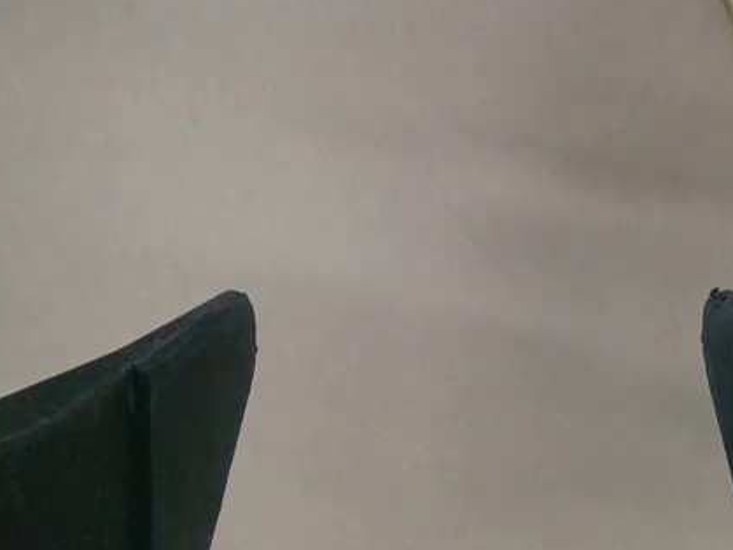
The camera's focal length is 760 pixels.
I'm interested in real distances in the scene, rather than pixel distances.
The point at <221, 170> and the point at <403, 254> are 0.06 metres apart.
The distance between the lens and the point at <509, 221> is 0.22 metres.
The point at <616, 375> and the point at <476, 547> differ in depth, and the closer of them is the point at <616, 375>.
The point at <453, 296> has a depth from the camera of 0.23 metres.
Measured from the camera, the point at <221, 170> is 0.24 metres away.
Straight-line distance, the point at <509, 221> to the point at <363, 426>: 0.09 metres.
